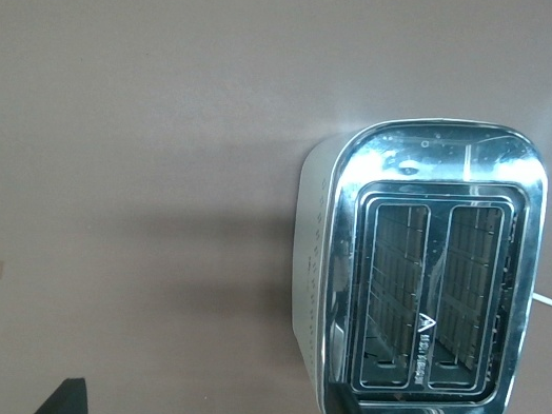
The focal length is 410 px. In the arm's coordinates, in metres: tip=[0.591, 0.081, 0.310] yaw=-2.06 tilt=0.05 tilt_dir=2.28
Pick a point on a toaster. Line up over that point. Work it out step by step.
Toaster: at (436, 284)
Spot straight below the gripper: (230, 250)
Gap right in the picture ~ 0.155 m
Gap up in the picture ~ 0.005 m, ignoring height (the point only appears below the landing spot because of the viewpoint)
Picture right, in the arm's axes = (cos(yaw), sin(yaw)) = (cos(-2.06), sin(-2.06)) = (-0.470, -0.883)
Picture up, in the arm's axes = (-sin(yaw), cos(yaw)) = (0.883, -0.470)
Move = gap right * picture right + gap up * picture up = 0.155 * (-0.470, -0.883) + 0.005 * (0.883, -0.470) = (-0.068, -0.139) m
Target = tip + move = (0.591, 0.081) + (-0.068, -0.139) = (0.523, -0.058) m
Distance to move = sqrt((-0.068)**2 + (-0.139)**2) = 0.155 m
Already lined up (within 0.02 m)? 0.155 >= 0.02, so no
